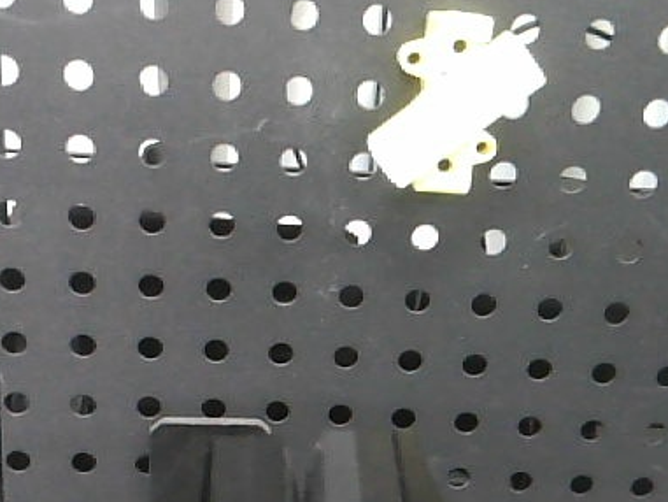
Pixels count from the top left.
Estimate the true distance between the point at (x=447, y=325) and the point at (x=449, y=378).
=> 13 millimeters
Measure how far the point at (x=362, y=9) and the point at (x=76, y=7) are from each other.
=> 60 millimeters
400 millimeters: is the point at (x=447, y=325) farther than that from the camera? True or false?
=> false
Report the depth value at the point at (x=449, y=378).
=> 206 millimeters
